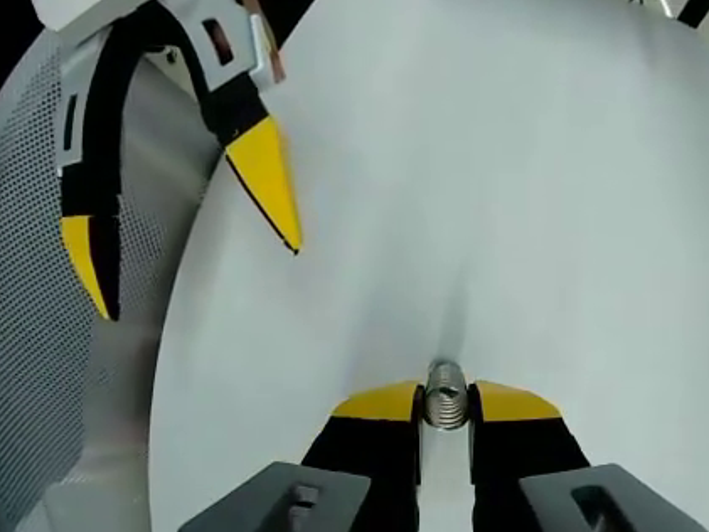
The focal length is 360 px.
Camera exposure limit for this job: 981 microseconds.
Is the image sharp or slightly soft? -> Slightly soft
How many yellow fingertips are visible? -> Four
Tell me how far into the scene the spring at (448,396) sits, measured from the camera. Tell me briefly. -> The camera sees the spring at (448,396) at a depth of 0.113 m.
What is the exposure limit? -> 981 microseconds
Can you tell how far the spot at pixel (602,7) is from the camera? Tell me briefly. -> The spot at pixel (602,7) has a depth from the camera of 0.222 m.
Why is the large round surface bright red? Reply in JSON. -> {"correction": "The large round surface is not red; it is white or pale grey."}
